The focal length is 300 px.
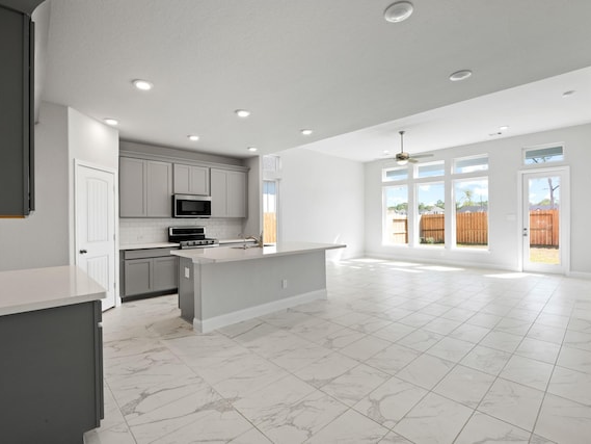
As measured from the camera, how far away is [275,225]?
7.55 meters

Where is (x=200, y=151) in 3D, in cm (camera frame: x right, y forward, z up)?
(-188, 603, 140)

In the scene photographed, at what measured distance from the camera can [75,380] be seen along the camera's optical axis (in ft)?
5.43

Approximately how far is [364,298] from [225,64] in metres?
3.71

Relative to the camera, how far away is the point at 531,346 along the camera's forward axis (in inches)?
116

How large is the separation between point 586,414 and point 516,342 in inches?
46.3

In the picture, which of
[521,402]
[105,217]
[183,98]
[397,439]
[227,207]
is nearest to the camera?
[397,439]

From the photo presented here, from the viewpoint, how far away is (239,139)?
17.2 feet

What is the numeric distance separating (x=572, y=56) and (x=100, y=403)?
4.43 meters

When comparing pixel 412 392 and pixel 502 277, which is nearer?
pixel 412 392

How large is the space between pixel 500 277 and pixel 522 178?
2.39 m

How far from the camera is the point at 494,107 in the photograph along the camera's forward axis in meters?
4.98

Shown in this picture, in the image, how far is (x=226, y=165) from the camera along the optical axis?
20.5 feet

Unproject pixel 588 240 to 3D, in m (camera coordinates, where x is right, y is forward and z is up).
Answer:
(5.85, 6.10, -0.37)

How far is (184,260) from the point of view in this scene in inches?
152

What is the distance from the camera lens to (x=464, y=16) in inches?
82.7

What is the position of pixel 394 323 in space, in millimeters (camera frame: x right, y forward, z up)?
(1173, 3628, -1214)

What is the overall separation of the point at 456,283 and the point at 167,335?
5.08 m

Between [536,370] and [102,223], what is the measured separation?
16.8 ft

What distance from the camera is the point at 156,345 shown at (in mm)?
3075

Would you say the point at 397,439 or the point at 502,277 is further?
the point at 502,277

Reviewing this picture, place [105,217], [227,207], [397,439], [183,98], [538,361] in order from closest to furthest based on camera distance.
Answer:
[397,439], [538,361], [183,98], [105,217], [227,207]

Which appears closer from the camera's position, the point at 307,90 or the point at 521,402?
the point at 521,402
